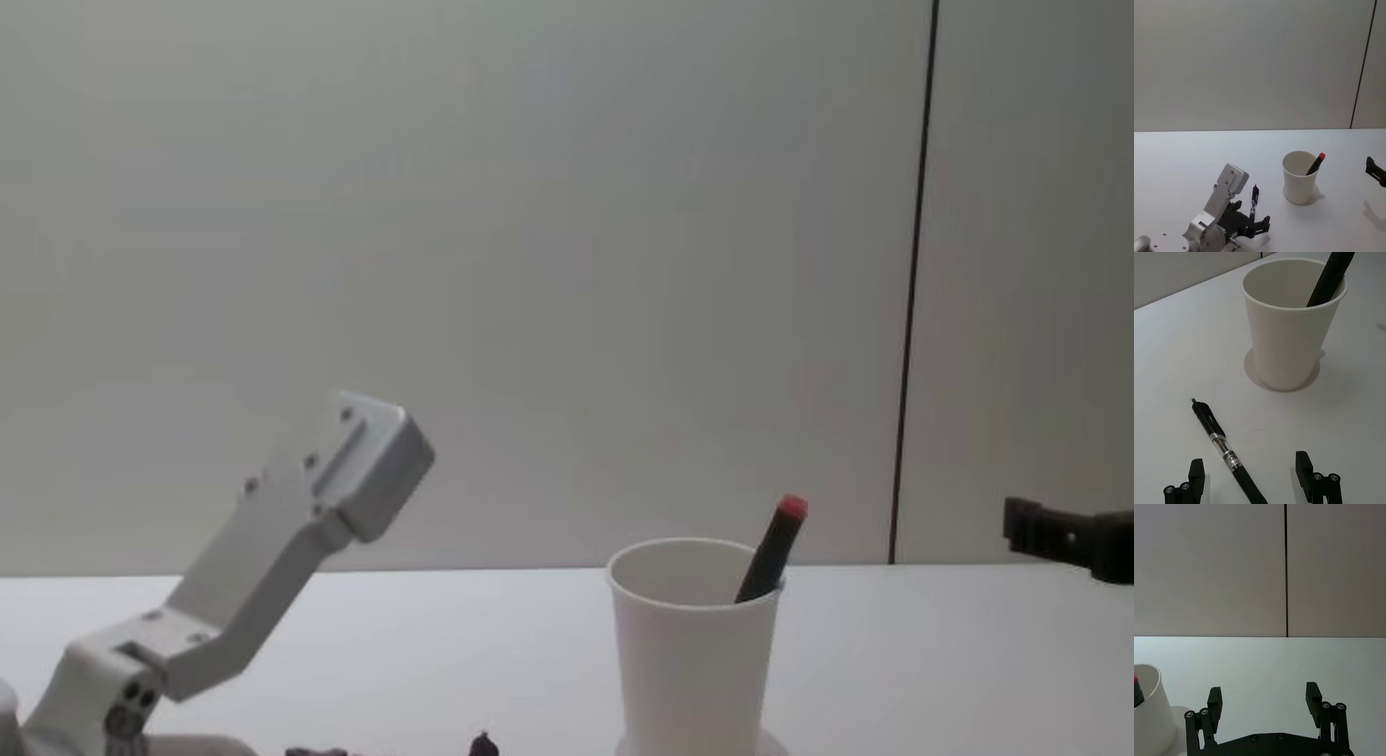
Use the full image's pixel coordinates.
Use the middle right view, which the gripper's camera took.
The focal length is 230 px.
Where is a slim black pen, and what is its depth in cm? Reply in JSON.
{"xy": [1227, 453], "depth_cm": 21.8}
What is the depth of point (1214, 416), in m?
0.244
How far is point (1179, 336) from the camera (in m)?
0.343
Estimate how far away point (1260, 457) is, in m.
0.229
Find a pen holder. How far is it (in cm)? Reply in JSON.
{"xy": [1294, 336], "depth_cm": 20.0}
